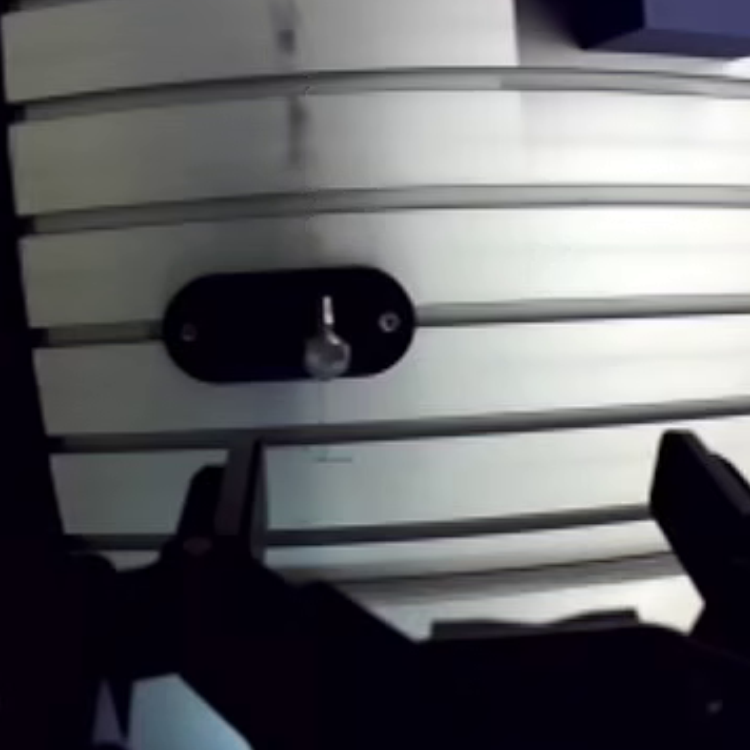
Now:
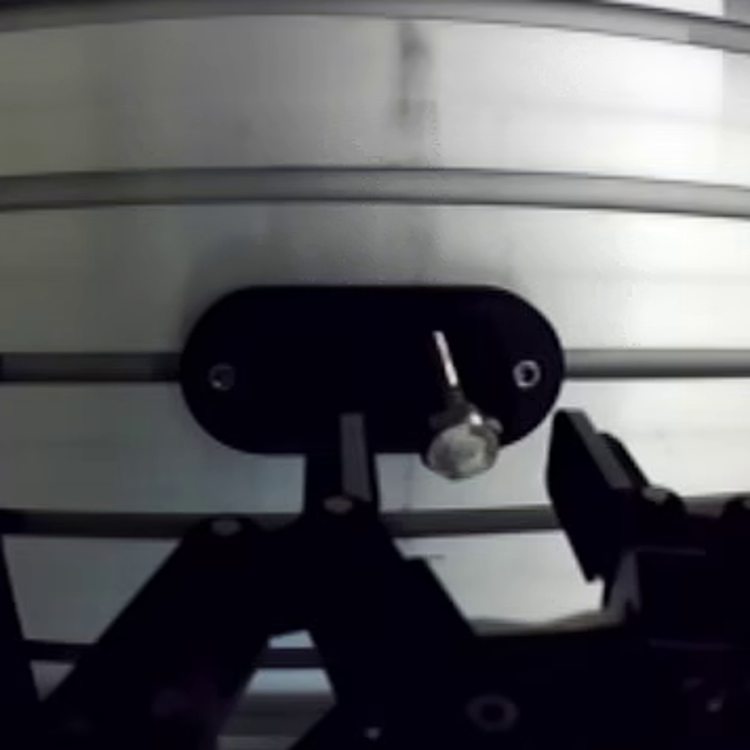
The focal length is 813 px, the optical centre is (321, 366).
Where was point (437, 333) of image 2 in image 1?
[325, 297]
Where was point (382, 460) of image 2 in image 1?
[299, 386]
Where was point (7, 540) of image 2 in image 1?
[53, 458]
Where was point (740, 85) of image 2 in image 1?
[538, 112]
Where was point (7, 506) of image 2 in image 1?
[54, 433]
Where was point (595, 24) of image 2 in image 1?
[427, 82]
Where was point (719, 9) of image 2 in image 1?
[514, 61]
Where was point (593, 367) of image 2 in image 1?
[447, 319]
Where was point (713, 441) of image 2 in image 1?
[548, 369]
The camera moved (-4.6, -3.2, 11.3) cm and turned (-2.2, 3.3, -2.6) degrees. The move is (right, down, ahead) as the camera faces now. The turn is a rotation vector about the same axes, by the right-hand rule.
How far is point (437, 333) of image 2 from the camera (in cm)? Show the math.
Same point in image 1: (325, 297)
Lens distortion: small
With the camera's turn undone = (325, 297) rotated by (2.2, -3.3, 2.6) degrees = (282, 265)
Disparity in x = 282 - 437 = -155 px
Pixels from centre = 282 - 321 = -39 px
Depth = (focal length * move right - pixels from centre * move ahead) / disparity = (813 * (-4.6) - (-39) * 11.3) / (-155) = (-3739.8 - (-440.7)) / (-155) = -3299.1 / (-155) = 21.3 cm
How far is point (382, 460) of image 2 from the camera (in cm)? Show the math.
Same point in image 1: (299, 386)
Lens distortion: small
With the camera's turn undone = (299, 386) rotated by (2.2, -3.3, 2.6) degrees = (252, 353)
Disparity in x = 252 - 382 = -130 px
Pixels from centre = 252 - 321 = -69 px
Depth = (focal length * move right - pixels from centre * move ahead) / disparity = (813 * (-4.6) - (-69) * 11.3) / (-130) = (-3739.8 - (-779.7)) / (-130) = -2960.1 / (-130) = 22.8 cm
